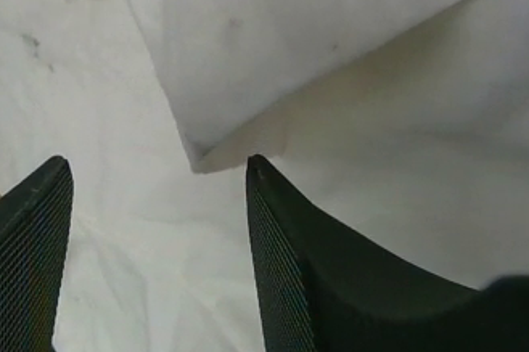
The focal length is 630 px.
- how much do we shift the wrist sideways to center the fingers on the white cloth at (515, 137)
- 84 mm right or so.
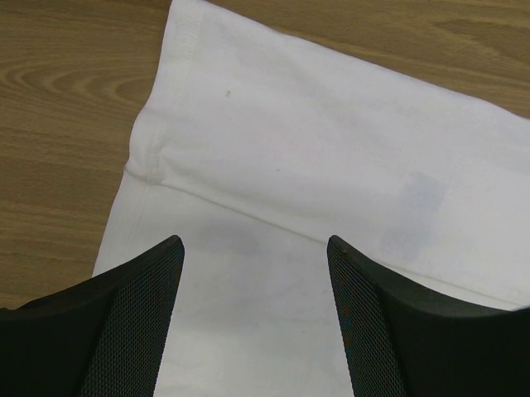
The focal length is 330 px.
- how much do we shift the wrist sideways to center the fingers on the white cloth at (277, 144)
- 13 mm right or so.
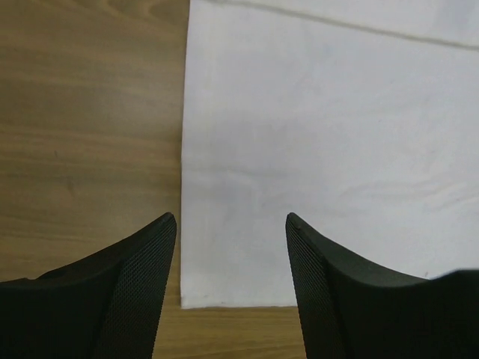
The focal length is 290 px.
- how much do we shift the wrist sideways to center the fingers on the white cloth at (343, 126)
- 89 mm right or so.
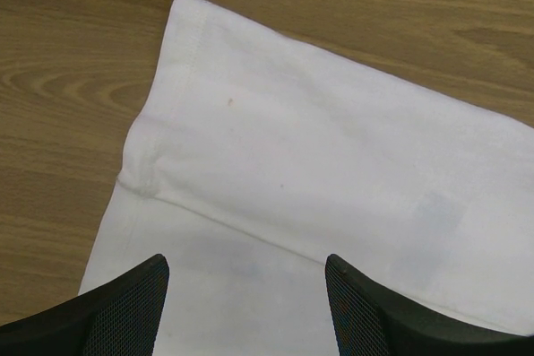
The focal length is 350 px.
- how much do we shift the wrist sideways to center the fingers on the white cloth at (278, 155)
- 18 mm right or so.
